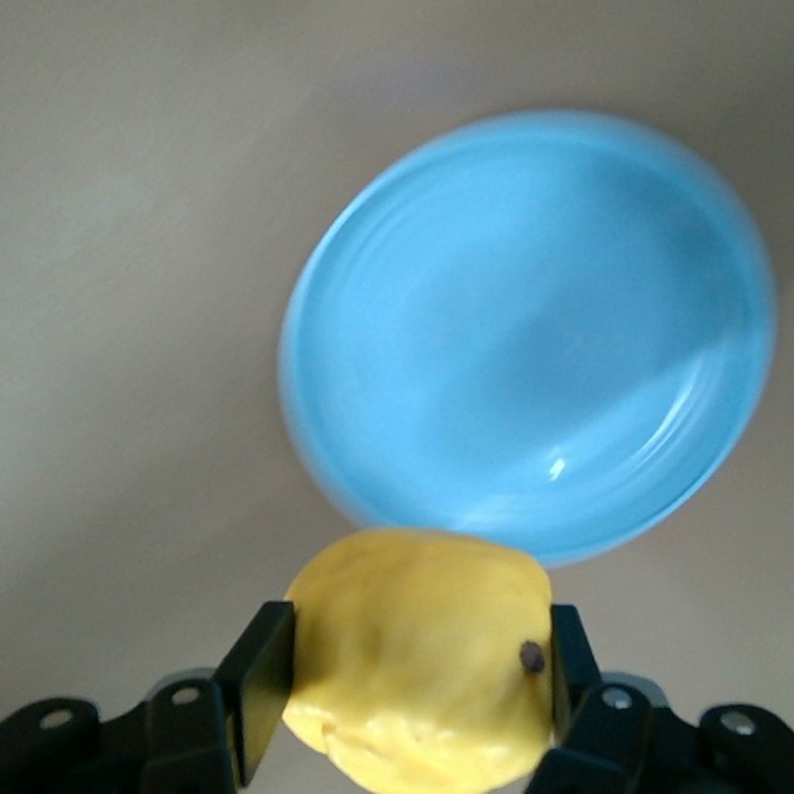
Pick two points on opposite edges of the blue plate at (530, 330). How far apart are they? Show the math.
Real size ≈ 19.7 cm
Edge pixels: (301, 279), (762, 382)
Size in pixels = sqrt((762 - 301)^2 + (382 - 279)^2) = 472 px
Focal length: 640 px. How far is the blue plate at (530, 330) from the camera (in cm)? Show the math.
Depth = focal length * real size / size in pixels = 640 * 19.7 / 472 = 26.7 cm
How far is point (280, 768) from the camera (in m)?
0.41
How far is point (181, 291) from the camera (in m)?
0.27
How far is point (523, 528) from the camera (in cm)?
32.0
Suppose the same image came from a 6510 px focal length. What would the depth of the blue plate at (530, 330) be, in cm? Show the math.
Depth = focal length * real size / size in pixels = 6510 * 19.7 / 472 = 271.7 cm
